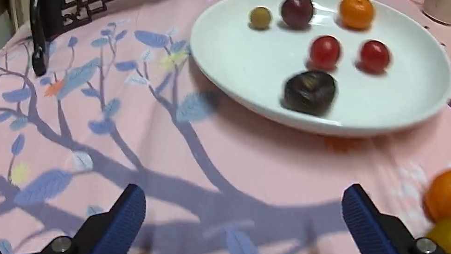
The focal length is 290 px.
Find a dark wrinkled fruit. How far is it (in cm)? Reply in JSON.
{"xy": [310, 92], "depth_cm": 20.0}
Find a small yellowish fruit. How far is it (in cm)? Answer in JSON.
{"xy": [260, 17], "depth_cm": 30.3}
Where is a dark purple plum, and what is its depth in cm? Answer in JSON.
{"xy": [296, 10], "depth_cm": 29.8}
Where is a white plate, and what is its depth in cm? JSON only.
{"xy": [419, 103], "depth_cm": 21.4}
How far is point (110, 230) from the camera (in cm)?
8.2
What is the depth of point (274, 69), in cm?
26.1
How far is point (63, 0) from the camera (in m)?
0.312
